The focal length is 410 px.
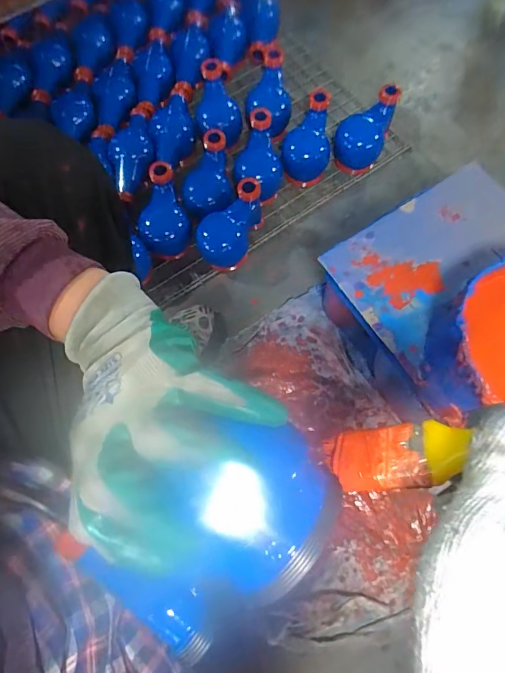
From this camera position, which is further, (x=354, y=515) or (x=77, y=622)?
(x=354, y=515)

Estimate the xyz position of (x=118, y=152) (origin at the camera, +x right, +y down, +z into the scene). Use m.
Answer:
(-0.261, -0.357, 0.800)

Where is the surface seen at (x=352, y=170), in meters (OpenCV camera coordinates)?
(0.203, -0.339, 0.840)

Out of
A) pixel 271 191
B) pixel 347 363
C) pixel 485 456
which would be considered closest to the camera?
pixel 485 456

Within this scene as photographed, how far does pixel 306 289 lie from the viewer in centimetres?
77.1

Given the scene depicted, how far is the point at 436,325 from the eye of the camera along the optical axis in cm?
46.7

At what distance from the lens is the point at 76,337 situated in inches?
10.07

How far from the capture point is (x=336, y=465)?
24.3 cm

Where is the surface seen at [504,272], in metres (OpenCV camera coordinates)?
(0.260, -0.067, 0.425)

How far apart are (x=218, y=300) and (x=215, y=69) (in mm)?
459

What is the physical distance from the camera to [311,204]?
2.697 feet

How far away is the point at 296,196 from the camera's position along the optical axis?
0.833 meters

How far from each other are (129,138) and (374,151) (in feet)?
1.574

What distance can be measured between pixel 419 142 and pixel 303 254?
0.350 metres

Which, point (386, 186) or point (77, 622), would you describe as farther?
point (386, 186)

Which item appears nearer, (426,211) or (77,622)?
(77,622)

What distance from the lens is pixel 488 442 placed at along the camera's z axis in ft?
0.601

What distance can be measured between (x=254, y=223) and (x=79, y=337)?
58.7cm

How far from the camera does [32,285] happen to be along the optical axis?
0.842 feet

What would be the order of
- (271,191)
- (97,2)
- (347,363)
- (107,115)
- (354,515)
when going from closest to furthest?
1. (354,515)
2. (347,363)
3. (271,191)
4. (107,115)
5. (97,2)

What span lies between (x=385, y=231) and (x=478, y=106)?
0.581 metres

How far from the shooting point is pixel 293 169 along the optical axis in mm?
805

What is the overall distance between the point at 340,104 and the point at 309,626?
37.98 inches
